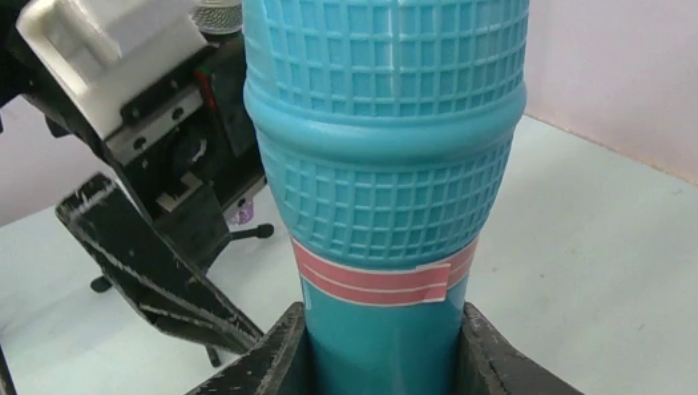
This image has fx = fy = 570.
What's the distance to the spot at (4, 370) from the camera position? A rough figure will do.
approximately 55 centimeters
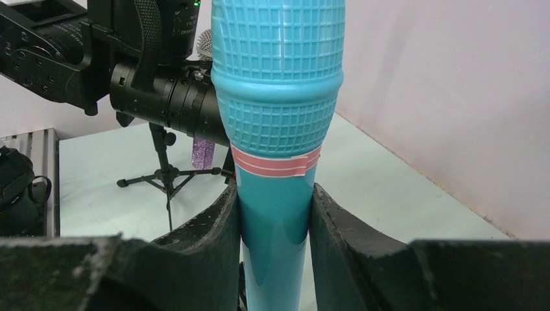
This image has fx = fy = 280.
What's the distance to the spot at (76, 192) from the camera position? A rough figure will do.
approximately 52 centimeters
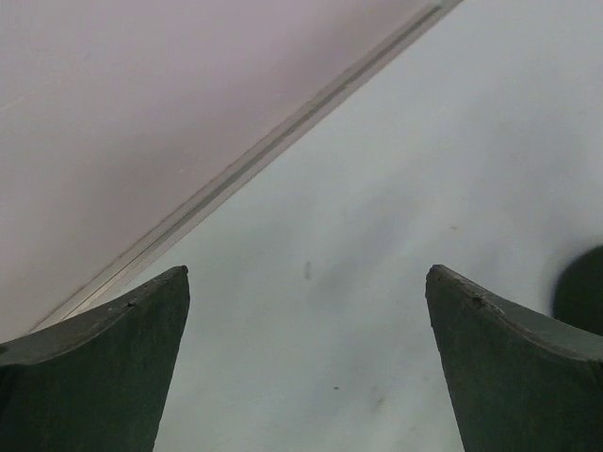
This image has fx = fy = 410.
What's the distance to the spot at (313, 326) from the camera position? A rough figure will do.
approximately 25 centimeters
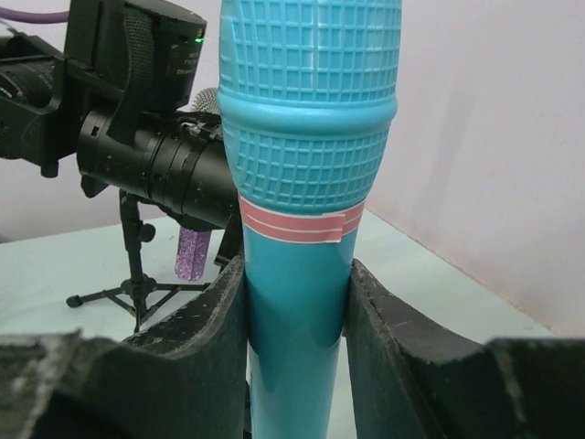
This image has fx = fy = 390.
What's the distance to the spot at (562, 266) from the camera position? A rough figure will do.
approximately 57 centimeters
